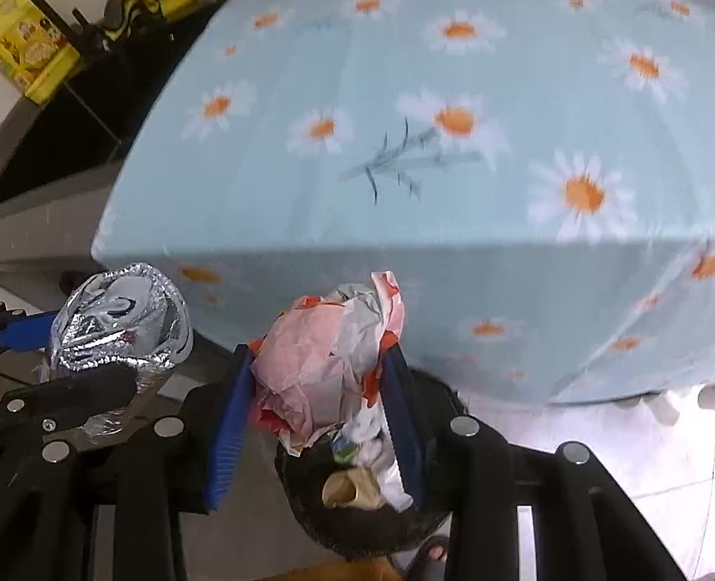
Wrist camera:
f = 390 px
**Give the range difference of the point at (496,307) relative to the point at (544,260). A rough figure will do.**
The range offset of the point at (496,307) beyond the point at (544,260) is 6 cm.

**Between the point at (519,5) and the point at (19,227), how far is it? A rough figure will do.**
In the real scene, the point at (19,227) and the point at (519,5) are separated by 52 cm, point to point.

**In terms of distance to the camera, which is greater: the point at (599,187) or the point at (519,5)?**
Between the point at (519,5) and the point at (599,187), the one that lies farther from the camera is the point at (519,5).

**What's the camera's distance to the point at (428,342)? A rough figure will do.**
The point at (428,342) has a depth from the camera of 31 cm.

**I'm wondering how far the point at (428,342) is from the point at (599,187). A rough figure will do.**
The actual distance between the point at (599,187) and the point at (428,342) is close to 19 cm.

